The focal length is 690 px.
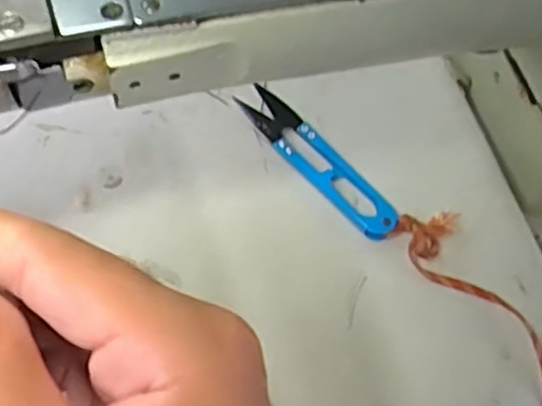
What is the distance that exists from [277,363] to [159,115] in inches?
5.32

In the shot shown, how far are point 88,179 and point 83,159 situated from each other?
0.039 ft

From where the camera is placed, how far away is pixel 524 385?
0.971 feet

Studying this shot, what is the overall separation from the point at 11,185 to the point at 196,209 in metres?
0.09

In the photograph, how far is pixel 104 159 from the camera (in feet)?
1.08

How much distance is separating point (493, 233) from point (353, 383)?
9.8 centimetres

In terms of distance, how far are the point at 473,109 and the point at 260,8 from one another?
7.19 inches

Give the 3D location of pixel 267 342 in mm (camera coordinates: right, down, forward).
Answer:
(-2, 60, 298)

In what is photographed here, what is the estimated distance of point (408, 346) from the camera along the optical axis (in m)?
0.30

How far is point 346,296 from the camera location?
0.31m

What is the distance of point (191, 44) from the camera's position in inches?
8.18

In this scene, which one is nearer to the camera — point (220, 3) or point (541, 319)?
point (220, 3)

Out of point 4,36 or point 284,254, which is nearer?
point 4,36

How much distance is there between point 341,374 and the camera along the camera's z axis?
0.29m

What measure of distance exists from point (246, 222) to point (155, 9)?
13.9 cm

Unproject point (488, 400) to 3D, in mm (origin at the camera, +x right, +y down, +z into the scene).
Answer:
(92, 83, 295)

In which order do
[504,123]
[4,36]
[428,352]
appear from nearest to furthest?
[4,36] → [428,352] → [504,123]

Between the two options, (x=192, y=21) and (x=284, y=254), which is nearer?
(x=192, y=21)

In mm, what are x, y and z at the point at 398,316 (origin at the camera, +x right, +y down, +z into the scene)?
(56, 50, 304)

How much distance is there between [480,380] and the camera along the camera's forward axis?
0.960 feet

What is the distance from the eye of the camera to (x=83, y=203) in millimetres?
317

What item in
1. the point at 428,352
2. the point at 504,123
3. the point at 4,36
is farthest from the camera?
the point at 504,123

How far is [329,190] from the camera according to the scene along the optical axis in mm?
326
